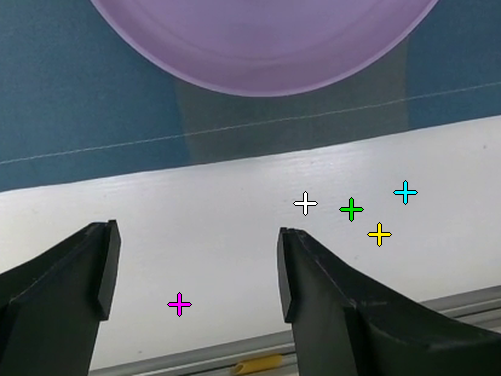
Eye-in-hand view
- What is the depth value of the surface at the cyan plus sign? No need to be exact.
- ~34cm
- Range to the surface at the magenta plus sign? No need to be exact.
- ~33cm
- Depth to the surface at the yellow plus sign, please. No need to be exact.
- ~35cm
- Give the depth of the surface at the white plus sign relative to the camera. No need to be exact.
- ~32cm
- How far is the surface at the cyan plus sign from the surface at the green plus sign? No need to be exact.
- ~4cm
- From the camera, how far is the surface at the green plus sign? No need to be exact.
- ~33cm
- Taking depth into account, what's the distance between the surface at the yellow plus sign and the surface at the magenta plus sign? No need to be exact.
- ~15cm
